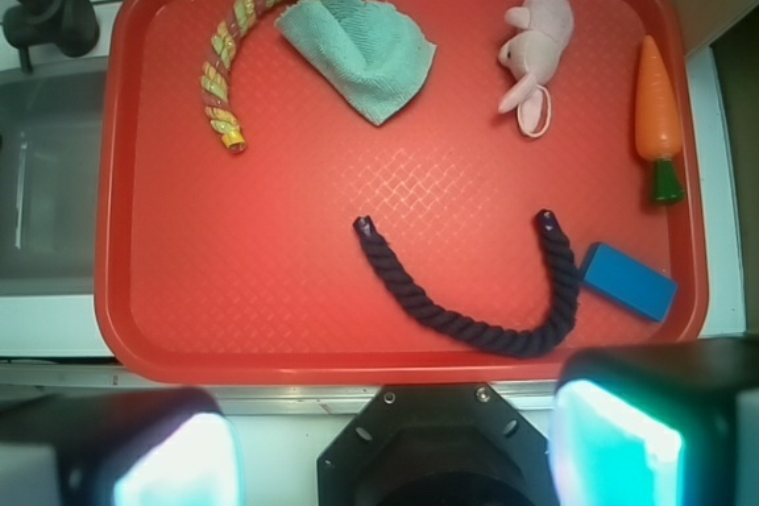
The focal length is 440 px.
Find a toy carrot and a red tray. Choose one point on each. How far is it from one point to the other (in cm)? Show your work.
Toy carrot: pixel (655, 116), depth ≈ 28.7 cm
Red tray: pixel (395, 335), depth ≈ 29.0 cm
Offset in the image plane ≈ 23.0 cm
Depth offset = 29.0 - 28.7 = 0.3 cm
Total distance = √(offset in the image plane² + depth offset²) = √(23.0² + 0.3²) = 23.0 cm
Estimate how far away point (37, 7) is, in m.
0.272
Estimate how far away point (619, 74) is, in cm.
30.8
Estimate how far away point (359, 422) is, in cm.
27.4
